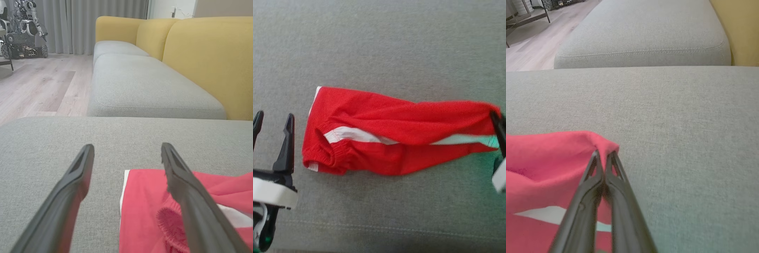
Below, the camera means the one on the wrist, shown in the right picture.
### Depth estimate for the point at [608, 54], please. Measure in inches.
21.4in or so.

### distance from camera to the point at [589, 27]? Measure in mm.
Its depth is about 645mm.

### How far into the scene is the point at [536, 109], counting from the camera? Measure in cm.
29.1cm or so.

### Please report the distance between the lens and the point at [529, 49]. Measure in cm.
Its depth is about 160.1cm.

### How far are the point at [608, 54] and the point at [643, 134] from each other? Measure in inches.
Around 15.7in.

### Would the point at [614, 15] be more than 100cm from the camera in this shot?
no

